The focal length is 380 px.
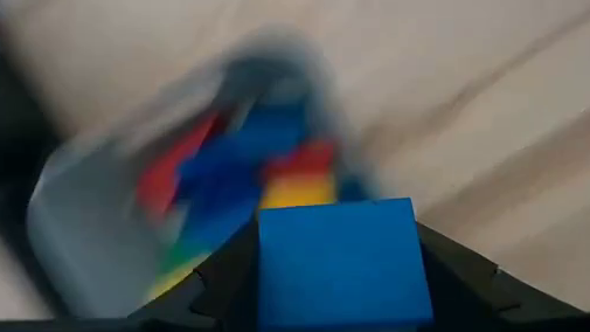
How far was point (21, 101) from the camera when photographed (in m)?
0.231

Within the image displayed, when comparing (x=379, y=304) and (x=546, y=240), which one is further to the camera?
(x=546, y=240)

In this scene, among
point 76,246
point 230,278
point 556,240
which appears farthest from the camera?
point 556,240

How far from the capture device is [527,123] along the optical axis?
222 mm

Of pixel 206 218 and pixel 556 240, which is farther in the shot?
pixel 556 240

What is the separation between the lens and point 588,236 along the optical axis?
22.7 centimetres

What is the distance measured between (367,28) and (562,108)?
12.2 cm

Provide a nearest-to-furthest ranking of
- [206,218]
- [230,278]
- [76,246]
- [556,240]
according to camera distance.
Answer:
1. [230,278]
2. [76,246]
3. [206,218]
4. [556,240]

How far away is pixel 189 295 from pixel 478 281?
0.052 meters

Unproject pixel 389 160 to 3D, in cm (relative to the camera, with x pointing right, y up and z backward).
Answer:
(5.7, 0.3, -22.9)

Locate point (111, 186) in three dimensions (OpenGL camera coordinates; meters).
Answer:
(-0.104, -0.012, -0.211)

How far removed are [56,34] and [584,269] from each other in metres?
0.357

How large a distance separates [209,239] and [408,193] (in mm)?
121

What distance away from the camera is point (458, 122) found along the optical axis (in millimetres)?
224

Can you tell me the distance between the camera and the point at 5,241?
0.805ft

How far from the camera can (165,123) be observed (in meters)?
0.234

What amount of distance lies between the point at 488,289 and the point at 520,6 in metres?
0.208

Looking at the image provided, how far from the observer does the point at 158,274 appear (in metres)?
0.211

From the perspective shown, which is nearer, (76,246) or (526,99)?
(76,246)

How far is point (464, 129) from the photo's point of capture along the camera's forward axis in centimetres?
22.4

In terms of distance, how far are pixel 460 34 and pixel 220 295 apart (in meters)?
0.212

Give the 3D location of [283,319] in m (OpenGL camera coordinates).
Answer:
(-0.003, -0.034, -0.083)

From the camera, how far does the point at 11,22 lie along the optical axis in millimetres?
235
